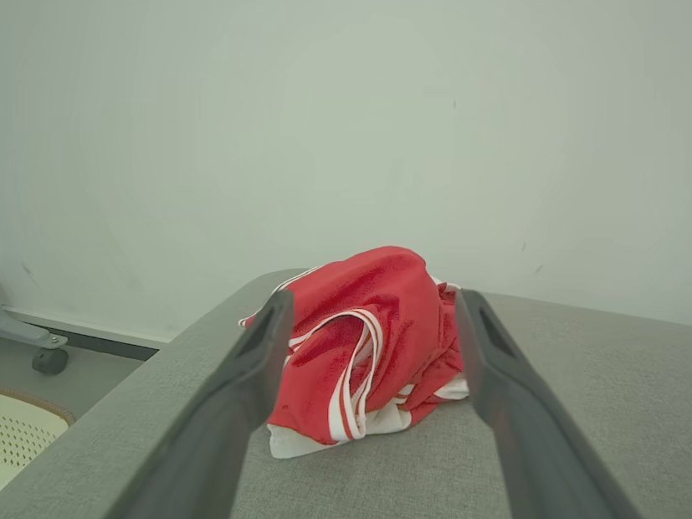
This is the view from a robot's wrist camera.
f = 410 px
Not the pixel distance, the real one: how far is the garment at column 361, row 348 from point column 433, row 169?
about 17.4 in
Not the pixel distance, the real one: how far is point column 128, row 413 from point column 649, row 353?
about 19.2 in
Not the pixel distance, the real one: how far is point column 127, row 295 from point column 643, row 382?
about 34.7 in
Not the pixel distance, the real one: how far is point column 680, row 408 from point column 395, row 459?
about 10.2 in
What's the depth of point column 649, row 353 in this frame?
about 15.5 in
